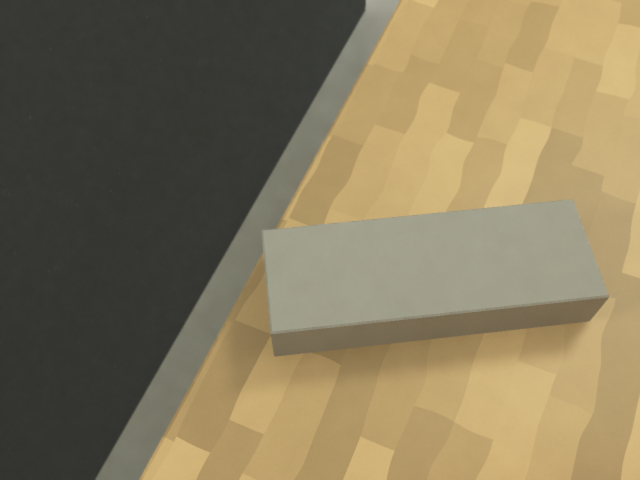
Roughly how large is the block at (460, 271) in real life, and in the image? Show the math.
Physical size ≈ 16.6 cm
Endpoints: (267, 293), (594, 257)
Size in pixels = √((594 − 267)² + (293 − 257)²) = 329 px
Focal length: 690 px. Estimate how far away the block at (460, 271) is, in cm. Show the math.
Distance = focal length × physical size / size in pixels = 690 × 16.6 / 329 = 34.8 cm
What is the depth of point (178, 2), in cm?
85.8
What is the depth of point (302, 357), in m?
0.356
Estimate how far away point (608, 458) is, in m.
0.331
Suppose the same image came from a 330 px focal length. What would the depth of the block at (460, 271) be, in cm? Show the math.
Distance = focal length × physical size / size in pixels = 330 × 16.6 / 329 = 16.7 cm
